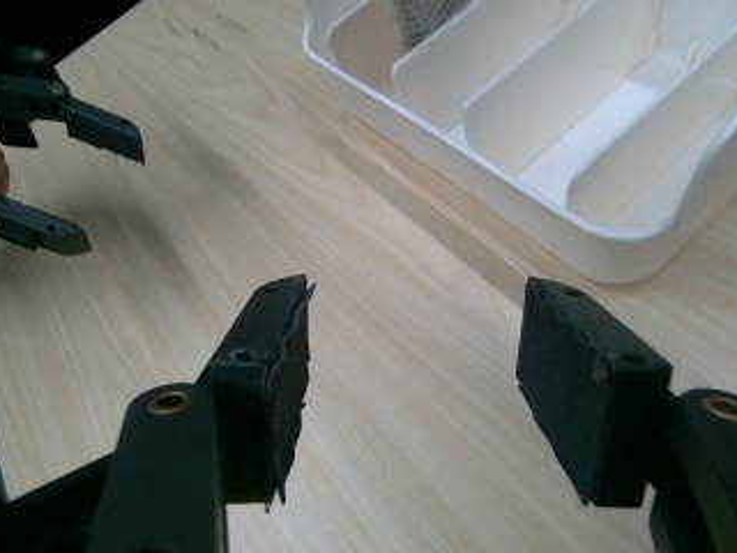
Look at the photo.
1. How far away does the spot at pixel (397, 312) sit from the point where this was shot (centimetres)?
The camera is 23.9 centimetres from the spot at pixel (397, 312).
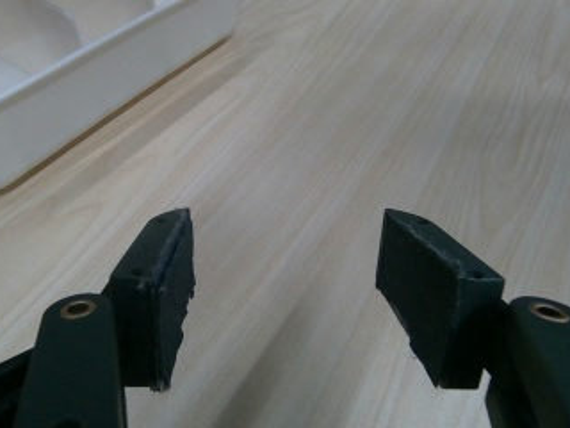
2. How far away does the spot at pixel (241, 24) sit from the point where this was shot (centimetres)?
The camera is 29.6 centimetres from the spot at pixel (241, 24).
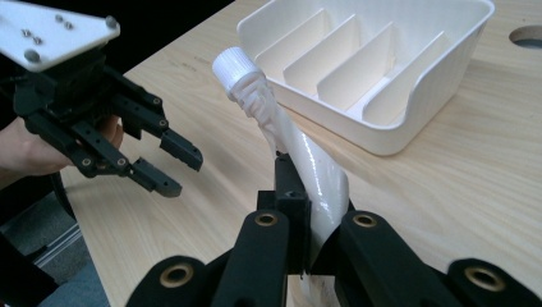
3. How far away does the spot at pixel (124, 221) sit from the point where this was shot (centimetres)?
The camera is 31.3 centimetres from the spot at pixel (124, 221).
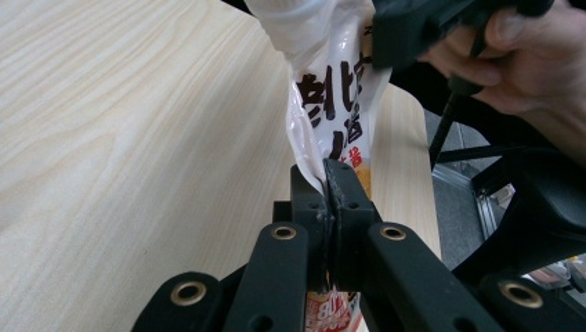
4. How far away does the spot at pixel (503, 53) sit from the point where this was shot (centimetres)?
The camera is 17.7 centimetres from the spot at pixel (503, 53).
